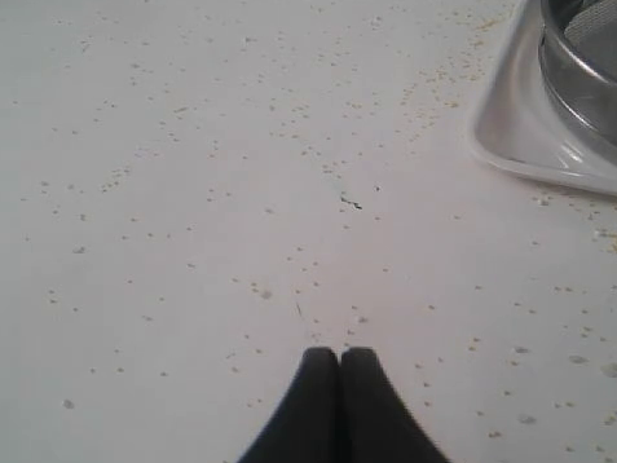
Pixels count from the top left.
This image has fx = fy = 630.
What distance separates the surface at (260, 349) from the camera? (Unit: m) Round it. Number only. 0.27
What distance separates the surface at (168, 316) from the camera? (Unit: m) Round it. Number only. 0.29
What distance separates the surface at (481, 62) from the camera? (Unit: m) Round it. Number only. 0.39
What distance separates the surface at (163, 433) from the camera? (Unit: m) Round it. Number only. 0.25
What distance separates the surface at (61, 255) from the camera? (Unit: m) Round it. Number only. 0.32
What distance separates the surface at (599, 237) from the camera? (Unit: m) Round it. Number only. 0.29
